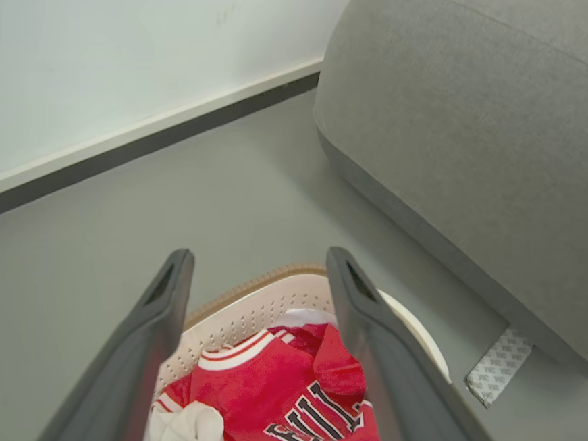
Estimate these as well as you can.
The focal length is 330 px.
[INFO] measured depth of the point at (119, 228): 50.7 cm
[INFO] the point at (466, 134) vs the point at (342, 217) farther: the point at (342, 217)
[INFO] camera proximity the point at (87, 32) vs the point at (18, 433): the point at (18, 433)
